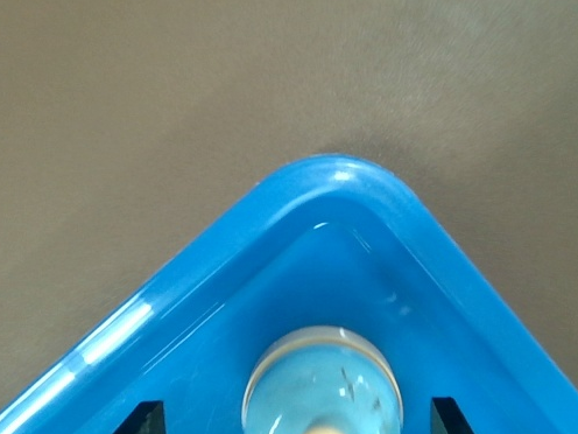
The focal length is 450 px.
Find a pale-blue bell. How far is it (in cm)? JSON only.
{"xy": [323, 429], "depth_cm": 15.4}
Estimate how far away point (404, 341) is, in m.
0.19
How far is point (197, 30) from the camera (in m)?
0.18
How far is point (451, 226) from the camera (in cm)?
18.6
